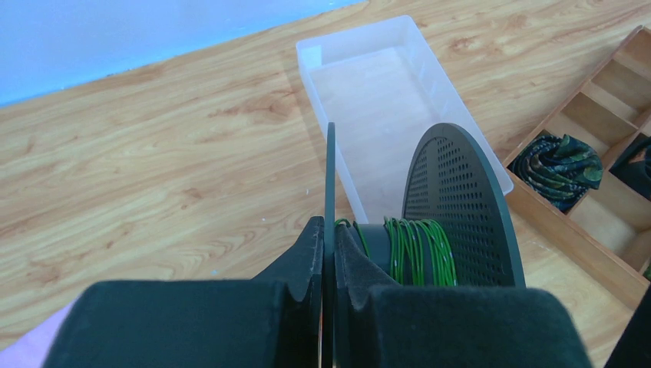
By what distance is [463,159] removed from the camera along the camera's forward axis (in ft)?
0.514

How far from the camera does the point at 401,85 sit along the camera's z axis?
49.1cm

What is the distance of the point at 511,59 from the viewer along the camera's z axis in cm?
51.4

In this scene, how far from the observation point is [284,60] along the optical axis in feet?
1.680

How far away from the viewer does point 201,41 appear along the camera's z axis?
522 mm

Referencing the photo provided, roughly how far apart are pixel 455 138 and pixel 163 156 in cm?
40.3

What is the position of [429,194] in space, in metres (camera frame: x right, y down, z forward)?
(0.059, 0.004, 0.199)

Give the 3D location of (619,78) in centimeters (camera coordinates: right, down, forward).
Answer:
(40.6, -15.3, 46.1)

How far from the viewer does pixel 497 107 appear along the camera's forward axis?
47.8 cm

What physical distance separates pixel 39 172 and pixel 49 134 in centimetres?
6.0

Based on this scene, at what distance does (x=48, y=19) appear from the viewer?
1.380 feet

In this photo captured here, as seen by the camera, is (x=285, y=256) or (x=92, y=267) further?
(x=92, y=267)

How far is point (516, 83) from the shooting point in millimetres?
495

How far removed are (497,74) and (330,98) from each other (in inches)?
10.19

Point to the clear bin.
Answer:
(323, 54)

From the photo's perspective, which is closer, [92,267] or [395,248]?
[395,248]

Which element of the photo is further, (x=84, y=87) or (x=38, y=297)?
(x=84, y=87)

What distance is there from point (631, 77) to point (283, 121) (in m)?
0.485
